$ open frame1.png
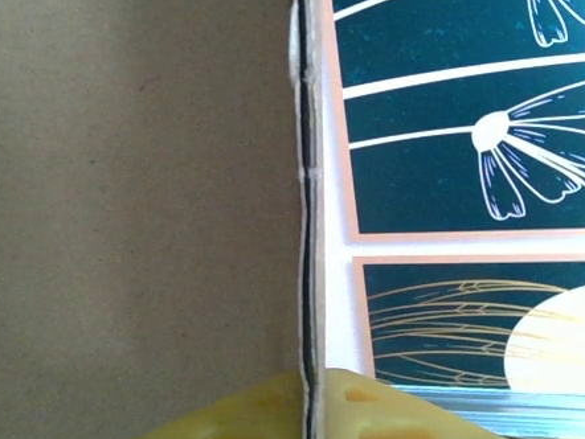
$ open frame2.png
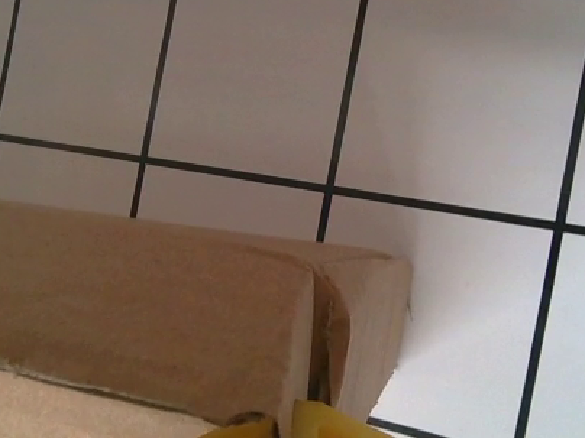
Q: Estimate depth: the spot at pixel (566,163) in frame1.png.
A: 49.1 cm
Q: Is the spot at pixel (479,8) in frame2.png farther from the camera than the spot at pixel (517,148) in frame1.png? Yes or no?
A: No
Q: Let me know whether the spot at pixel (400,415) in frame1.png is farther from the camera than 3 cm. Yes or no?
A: Yes
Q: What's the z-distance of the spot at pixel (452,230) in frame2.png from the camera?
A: 25.3 cm
